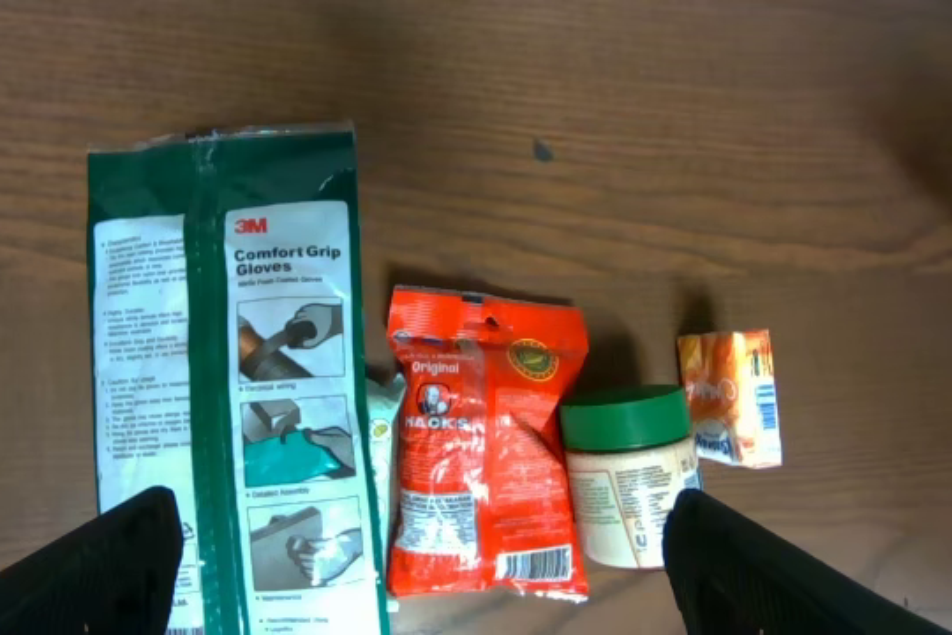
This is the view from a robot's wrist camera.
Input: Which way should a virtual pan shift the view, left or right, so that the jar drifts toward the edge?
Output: left
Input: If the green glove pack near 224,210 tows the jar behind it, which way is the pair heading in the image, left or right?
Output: left
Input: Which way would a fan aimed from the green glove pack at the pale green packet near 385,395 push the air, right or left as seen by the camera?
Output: right
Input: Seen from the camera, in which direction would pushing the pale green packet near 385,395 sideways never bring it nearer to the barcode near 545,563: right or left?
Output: left
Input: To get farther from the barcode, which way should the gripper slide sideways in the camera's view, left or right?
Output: left
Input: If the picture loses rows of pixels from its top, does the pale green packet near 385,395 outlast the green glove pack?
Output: yes
